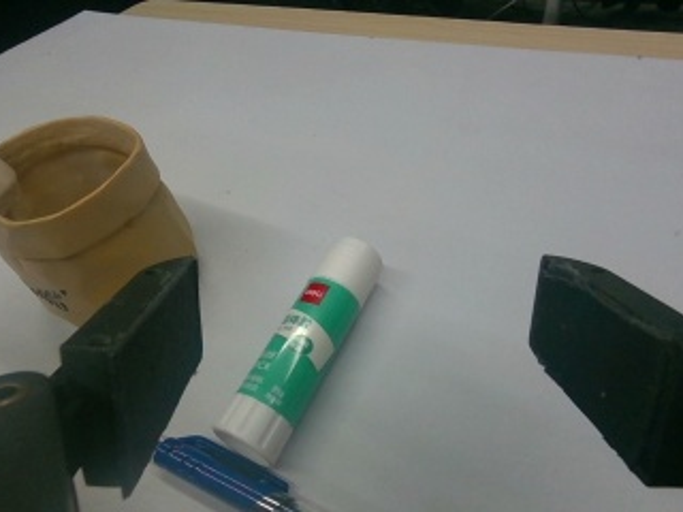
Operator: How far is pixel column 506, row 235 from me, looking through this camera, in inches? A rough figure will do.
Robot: 9
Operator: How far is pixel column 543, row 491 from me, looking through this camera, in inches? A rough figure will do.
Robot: 6
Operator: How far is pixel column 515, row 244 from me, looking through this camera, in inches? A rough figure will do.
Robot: 9
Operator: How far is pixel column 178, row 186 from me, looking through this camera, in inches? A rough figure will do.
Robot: 11
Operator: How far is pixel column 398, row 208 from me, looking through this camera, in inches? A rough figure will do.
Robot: 10
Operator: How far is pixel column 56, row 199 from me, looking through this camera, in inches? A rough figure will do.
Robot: 9
